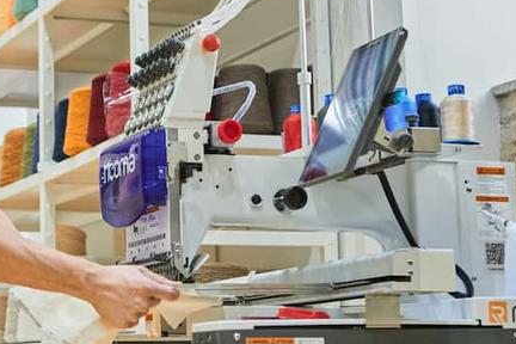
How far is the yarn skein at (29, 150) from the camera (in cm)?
394.7
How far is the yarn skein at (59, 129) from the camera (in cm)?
354.5
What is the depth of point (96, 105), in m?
3.268
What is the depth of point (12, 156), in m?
4.043
